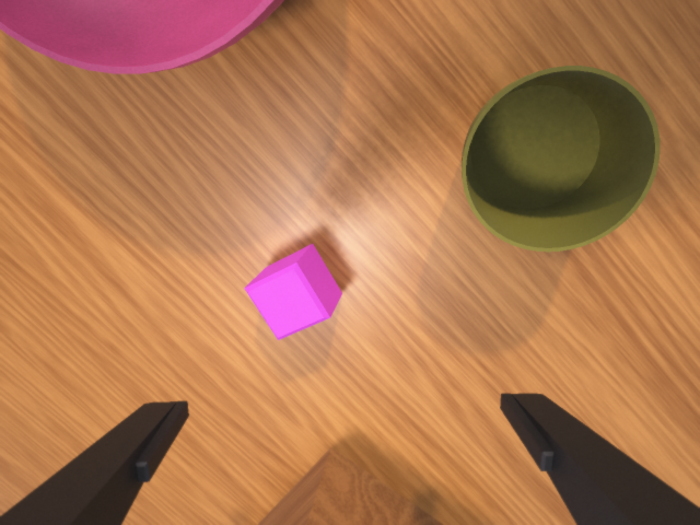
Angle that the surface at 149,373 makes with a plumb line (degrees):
90°
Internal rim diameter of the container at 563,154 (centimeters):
4.2 centimeters
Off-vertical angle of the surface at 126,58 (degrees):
20°
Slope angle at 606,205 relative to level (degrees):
86°
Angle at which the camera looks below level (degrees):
66°
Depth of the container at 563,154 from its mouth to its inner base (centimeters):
3.0 centimeters
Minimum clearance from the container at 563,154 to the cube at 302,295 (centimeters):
5.7 centimeters
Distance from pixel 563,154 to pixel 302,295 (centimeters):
9.1 centimeters
